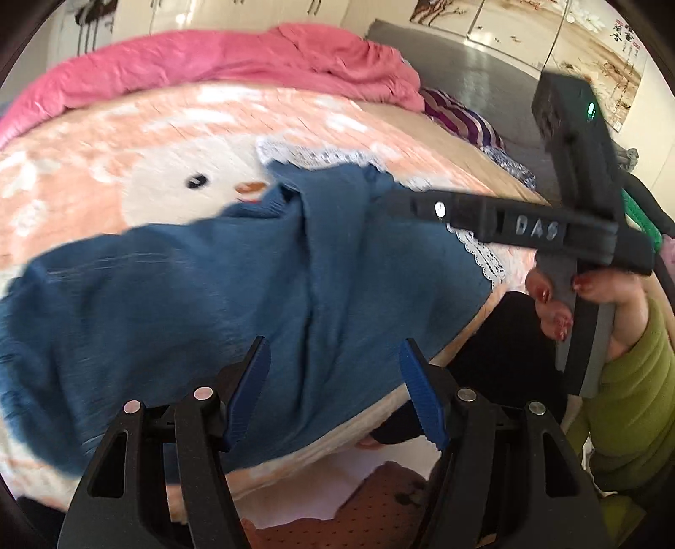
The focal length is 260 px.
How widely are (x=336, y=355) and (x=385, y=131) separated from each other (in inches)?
22.77

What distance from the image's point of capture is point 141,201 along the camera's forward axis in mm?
200

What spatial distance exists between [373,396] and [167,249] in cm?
17.1

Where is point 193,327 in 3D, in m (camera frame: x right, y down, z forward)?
(-0.086, 0.030, 0.139)

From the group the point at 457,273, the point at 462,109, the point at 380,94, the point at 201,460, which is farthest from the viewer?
the point at 462,109

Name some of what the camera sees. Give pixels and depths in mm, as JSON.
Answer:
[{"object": "striped pillow", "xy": [460, 118], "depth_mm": 983}]

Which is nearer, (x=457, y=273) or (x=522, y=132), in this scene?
(x=457, y=273)

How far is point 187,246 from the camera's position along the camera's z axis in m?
0.140

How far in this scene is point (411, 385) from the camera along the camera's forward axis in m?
0.095

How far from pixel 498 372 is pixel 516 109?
147.3 centimetres

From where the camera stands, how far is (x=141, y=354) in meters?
0.113

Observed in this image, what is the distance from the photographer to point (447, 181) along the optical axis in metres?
0.458

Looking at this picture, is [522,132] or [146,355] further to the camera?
[522,132]

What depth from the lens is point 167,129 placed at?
11.97 inches

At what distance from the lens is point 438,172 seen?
0.476m

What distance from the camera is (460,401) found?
0.068 meters

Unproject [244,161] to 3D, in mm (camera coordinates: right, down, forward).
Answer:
(-116, -151, 296)

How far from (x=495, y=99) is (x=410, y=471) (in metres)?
1.685
